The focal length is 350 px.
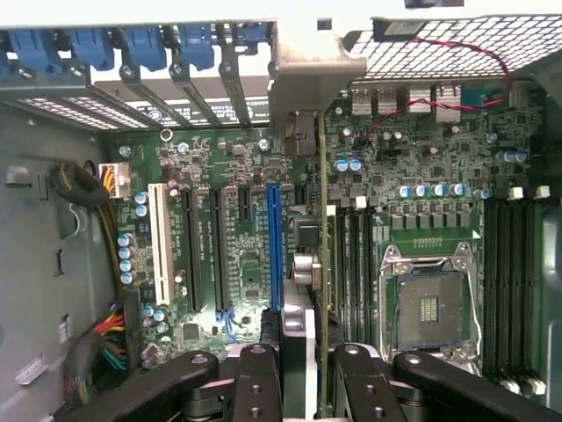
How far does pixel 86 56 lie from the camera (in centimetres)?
13.0

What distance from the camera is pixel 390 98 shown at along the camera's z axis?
0.772 ft

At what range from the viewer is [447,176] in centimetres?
25.8

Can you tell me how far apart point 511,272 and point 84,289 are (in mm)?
306

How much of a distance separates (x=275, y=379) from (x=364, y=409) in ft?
0.078

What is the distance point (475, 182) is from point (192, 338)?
243mm

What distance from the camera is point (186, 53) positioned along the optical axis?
0.131 meters

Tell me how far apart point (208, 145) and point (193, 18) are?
15.3cm

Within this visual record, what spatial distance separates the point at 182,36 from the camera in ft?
0.416

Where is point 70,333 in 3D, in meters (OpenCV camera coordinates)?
(-0.124, 0.070, 0.202)

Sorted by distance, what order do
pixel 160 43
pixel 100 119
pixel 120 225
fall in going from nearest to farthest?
pixel 160 43 → pixel 100 119 → pixel 120 225

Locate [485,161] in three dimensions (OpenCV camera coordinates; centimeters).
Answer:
(15.4, -4.0, 25.8)

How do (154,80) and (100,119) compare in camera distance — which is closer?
(154,80)

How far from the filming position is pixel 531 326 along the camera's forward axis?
267 mm

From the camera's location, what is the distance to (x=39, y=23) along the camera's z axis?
100 mm

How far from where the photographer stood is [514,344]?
10.46 inches

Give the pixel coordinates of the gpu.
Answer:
[309, 264]

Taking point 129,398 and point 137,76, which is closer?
point 129,398
